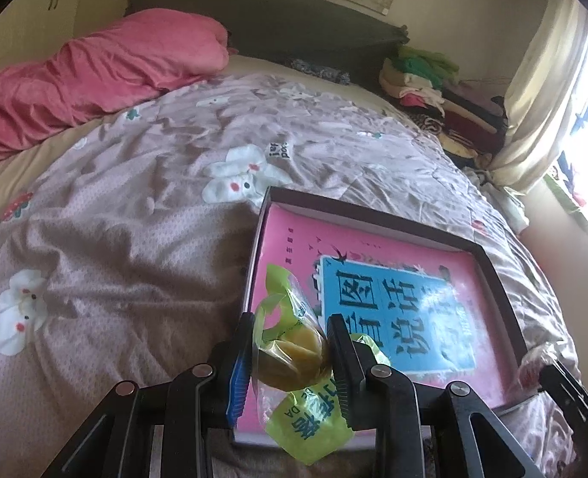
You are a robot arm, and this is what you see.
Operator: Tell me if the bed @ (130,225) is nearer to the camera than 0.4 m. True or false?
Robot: true
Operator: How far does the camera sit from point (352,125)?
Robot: 0.643 m
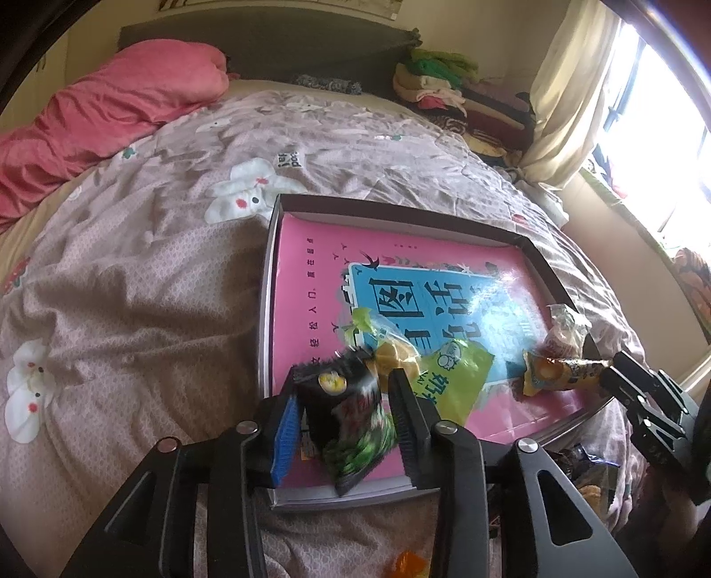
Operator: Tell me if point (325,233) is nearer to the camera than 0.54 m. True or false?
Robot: true
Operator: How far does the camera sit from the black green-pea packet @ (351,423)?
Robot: 0.099 m
